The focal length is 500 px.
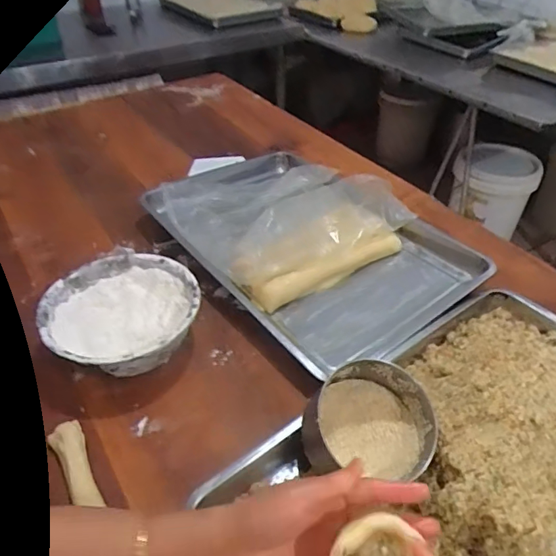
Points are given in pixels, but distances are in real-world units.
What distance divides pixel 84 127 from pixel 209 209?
1.759 ft

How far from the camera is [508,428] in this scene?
1.814 ft

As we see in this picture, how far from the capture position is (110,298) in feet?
2.528

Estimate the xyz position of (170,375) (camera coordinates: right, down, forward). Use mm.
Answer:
(-157, 143, 726)

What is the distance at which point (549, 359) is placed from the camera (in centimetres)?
65.7

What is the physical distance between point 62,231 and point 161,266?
12.08 inches

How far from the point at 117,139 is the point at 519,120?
1195 millimetres

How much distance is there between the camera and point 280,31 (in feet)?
7.322

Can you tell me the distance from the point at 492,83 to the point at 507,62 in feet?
0.290

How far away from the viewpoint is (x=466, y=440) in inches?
21.41

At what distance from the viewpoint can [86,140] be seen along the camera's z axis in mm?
1252

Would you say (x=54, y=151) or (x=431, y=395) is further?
(x=54, y=151)

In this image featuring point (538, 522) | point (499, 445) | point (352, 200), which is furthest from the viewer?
point (352, 200)

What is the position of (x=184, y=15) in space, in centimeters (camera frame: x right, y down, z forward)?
(-36.1, -101.2, 191.0)

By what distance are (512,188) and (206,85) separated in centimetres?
121.0

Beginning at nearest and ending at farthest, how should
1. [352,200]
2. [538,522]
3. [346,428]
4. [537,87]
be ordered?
1. [538,522]
2. [346,428]
3. [352,200]
4. [537,87]

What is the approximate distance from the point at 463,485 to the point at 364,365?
0.532 feet

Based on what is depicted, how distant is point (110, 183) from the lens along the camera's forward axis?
110.3 centimetres

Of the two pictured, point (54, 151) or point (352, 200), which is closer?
point (352, 200)

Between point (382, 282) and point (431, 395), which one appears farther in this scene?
point (382, 282)

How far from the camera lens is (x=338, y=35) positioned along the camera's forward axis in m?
2.381

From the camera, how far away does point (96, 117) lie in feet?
4.341

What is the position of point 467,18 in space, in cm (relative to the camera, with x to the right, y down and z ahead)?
(85.5, -117.2, 223.5)
